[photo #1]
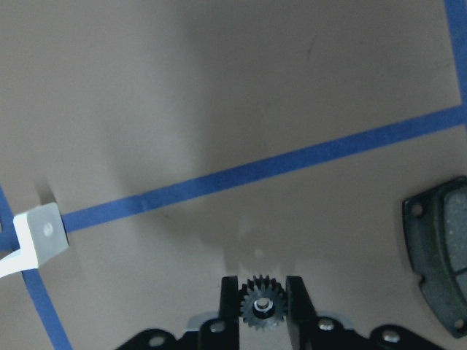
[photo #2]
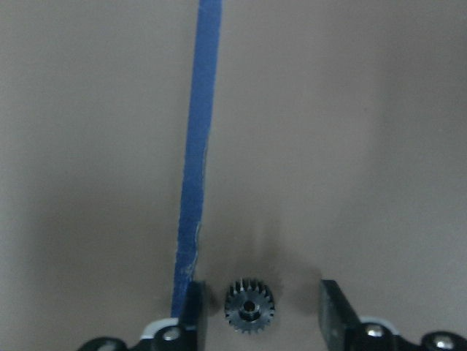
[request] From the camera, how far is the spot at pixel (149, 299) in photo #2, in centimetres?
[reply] About 15.6 centimeters.
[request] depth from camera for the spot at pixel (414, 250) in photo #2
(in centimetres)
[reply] About 15.3 centimeters.
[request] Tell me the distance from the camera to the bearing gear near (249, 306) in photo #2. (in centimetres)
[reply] About 15.2 centimeters.
